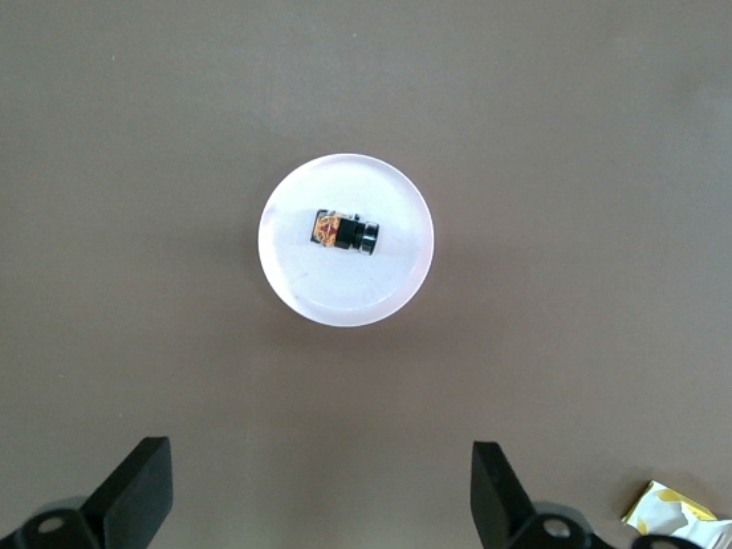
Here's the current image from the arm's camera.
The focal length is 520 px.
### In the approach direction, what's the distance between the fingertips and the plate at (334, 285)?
About 40.1 cm.

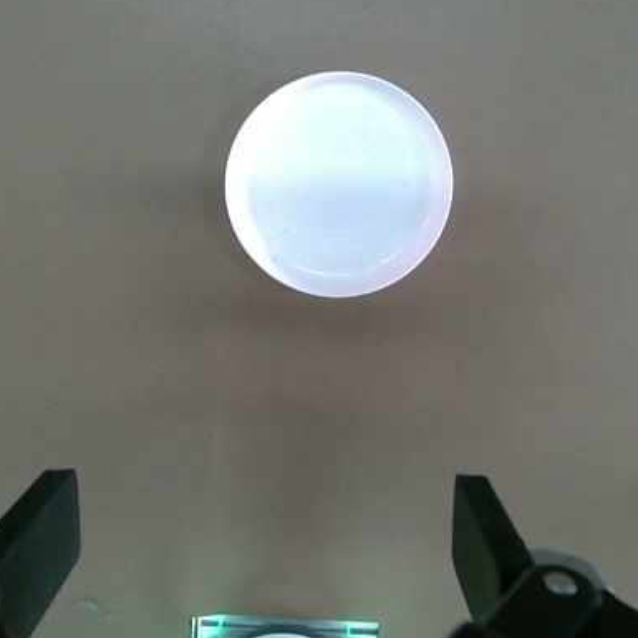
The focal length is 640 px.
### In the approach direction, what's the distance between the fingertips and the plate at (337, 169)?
About 37.7 cm.

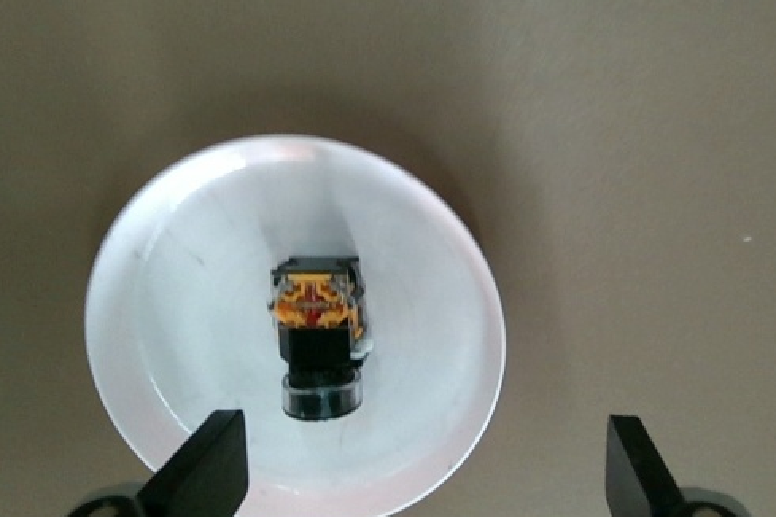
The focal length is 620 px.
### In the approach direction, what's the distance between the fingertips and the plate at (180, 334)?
About 11.9 cm.

